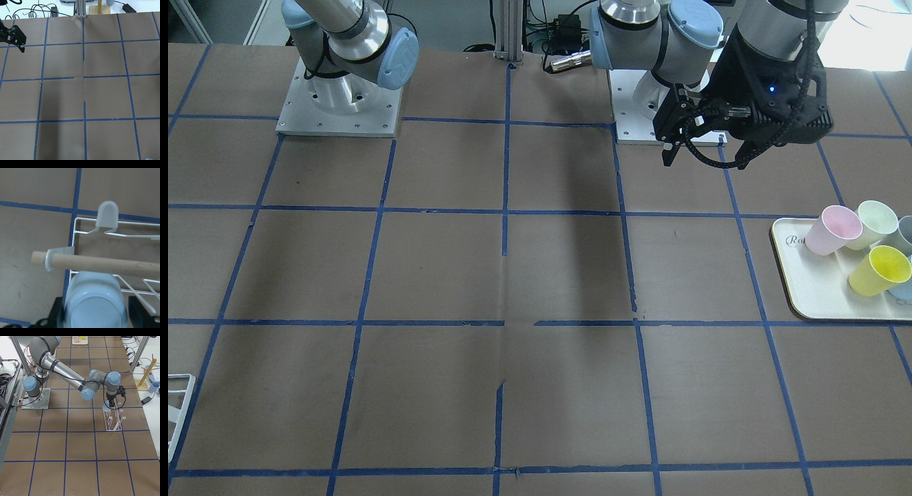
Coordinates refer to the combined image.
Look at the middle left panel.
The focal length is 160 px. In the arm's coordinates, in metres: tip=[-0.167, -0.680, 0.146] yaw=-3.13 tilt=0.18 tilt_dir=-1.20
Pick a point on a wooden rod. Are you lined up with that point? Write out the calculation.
Wooden rod: pixel (110, 264)
Going straight down, the gripper lands at: (95, 303)
Gap right in the image ≈ 0.013 m
Gap up in the image ≈ 0.041 m
Image right, in the arm's axes = (cos(yaw), sin(yaw)) = (cos(-3.13), sin(-3.13)) = (-1.000, -0.012)
Image up, in the arm's axes = (-sin(yaw), cos(yaw)) = (0.012, -1.000)
Move = gap right × image right + gap up × image up = 0.013 × (-1.000, -0.012) + 0.041 × (0.012, -1.000) = (-0.013, -0.041) m
Target = tip + move = (-0.167, -0.680) + (-0.013, -0.041) = (-0.180, -0.721) m
Length of the move = √((-0.013)² + (-0.041)²) = 0.043 m
Lined up (within 0.02 m)? 0.043 ≥ 0.02, so no
